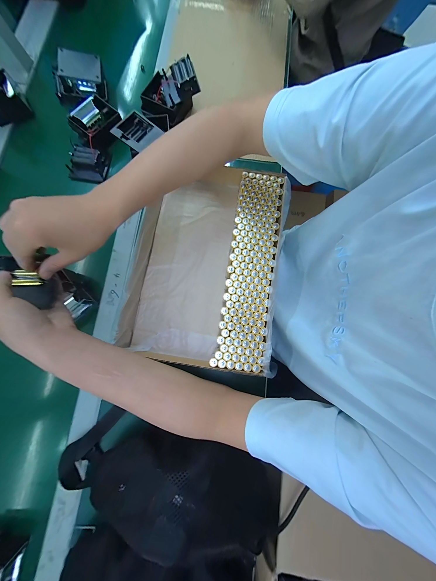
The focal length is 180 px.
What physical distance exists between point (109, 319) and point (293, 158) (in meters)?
0.398

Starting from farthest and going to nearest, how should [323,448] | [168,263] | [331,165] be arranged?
[168,263], [331,165], [323,448]

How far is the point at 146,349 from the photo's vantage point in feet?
1.132

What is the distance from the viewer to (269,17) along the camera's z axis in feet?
1.690

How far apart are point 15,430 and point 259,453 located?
3.687 ft

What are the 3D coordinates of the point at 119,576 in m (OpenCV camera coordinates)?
(-0.132, 0.384, 0.248)

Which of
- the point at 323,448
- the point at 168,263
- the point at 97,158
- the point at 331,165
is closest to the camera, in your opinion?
the point at 323,448

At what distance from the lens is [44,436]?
2.854ft

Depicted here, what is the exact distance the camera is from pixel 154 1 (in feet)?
2.093

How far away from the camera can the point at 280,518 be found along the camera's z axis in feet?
0.925

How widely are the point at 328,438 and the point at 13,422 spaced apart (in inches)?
47.27

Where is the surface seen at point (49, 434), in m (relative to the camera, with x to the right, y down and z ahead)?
(-0.800, 0.685, 0.877)

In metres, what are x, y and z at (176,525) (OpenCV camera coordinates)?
(-0.052, 0.294, 0.232)

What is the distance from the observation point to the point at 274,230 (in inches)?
13.60

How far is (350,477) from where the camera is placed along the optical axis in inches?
6.74

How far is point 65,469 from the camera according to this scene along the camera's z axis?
29.6 cm

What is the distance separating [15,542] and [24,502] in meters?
0.595

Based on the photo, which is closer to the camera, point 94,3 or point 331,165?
point 331,165

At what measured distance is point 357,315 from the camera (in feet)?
0.756

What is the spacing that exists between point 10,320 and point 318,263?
0.434 metres

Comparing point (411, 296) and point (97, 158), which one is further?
point (97, 158)

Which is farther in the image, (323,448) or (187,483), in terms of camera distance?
(187,483)

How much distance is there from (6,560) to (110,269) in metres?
0.479
